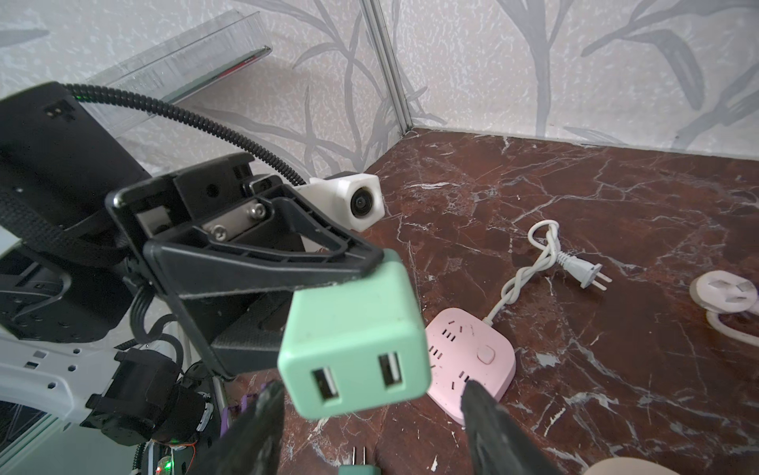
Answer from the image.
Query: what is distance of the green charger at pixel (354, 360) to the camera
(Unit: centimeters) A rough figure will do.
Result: The camera is 7 centimeters from the green charger at pixel (354, 360).
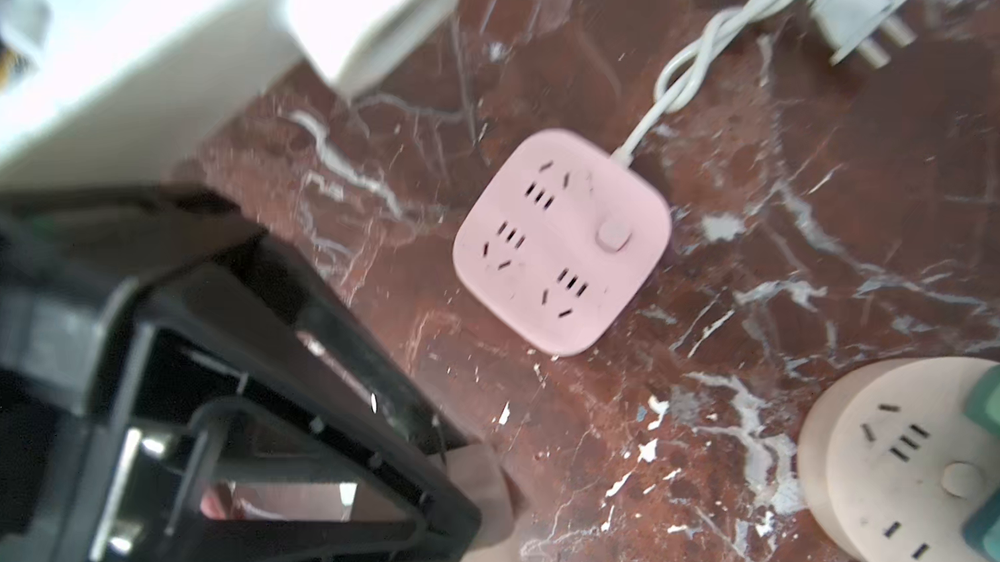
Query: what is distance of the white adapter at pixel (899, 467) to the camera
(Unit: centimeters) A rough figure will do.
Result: The camera is 20 centimeters from the white adapter at pixel (899, 467).
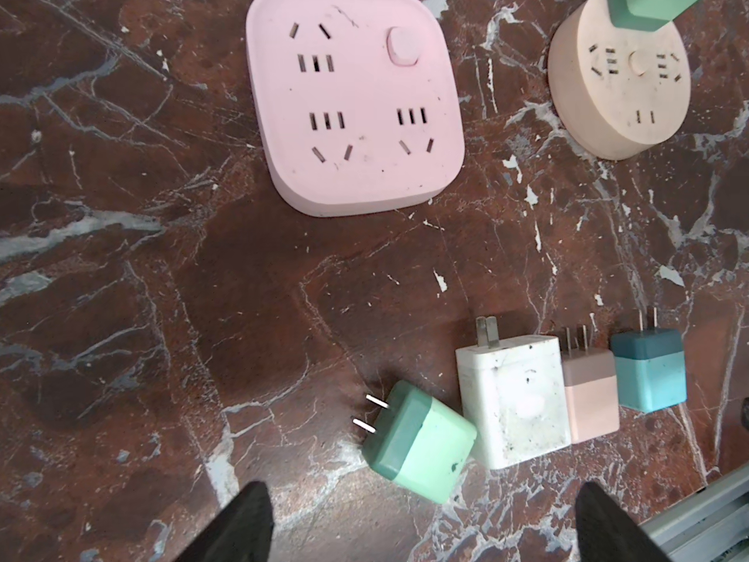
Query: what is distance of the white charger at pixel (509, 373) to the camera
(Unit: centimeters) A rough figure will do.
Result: The camera is 21 centimeters from the white charger at pixel (509, 373).
